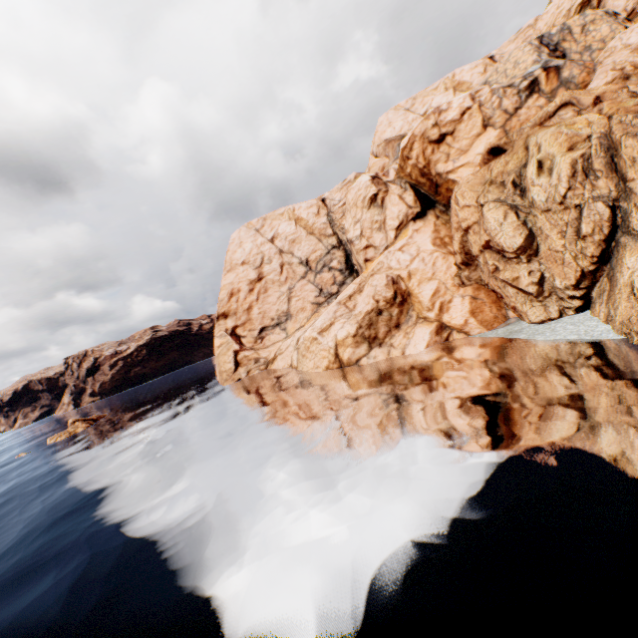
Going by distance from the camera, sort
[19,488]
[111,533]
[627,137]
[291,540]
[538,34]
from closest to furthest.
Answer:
[291,540], [111,533], [627,137], [19,488], [538,34]

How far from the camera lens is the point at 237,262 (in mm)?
64375

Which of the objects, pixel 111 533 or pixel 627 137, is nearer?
pixel 111 533

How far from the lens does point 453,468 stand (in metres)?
13.4

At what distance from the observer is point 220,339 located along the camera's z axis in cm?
5650

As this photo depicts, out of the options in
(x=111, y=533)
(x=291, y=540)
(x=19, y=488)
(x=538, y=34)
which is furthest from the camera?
(x=538, y=34)

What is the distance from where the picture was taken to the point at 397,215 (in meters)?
43.5

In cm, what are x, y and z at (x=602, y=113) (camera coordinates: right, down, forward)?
(2507, -1820, 2820)

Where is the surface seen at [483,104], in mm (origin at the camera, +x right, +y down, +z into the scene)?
(19718, -25675, 38125)

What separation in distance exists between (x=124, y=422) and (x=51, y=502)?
24016 mm

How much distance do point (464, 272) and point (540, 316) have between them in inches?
392

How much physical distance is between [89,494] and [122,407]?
45.6 m

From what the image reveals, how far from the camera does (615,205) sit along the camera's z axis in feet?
67.6

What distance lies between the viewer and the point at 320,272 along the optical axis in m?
59.3

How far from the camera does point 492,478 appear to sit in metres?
12.1

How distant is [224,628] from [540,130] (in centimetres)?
3908

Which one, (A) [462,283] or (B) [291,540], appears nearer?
(B) [291,540]

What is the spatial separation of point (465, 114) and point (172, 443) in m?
49.7

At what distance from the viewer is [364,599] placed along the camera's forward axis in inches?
368

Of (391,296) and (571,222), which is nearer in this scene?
(571,222)

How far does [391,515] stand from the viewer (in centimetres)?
1205

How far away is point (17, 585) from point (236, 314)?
152 ft

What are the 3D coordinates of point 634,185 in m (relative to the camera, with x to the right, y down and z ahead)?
(19.16, -8.08, 19.38)
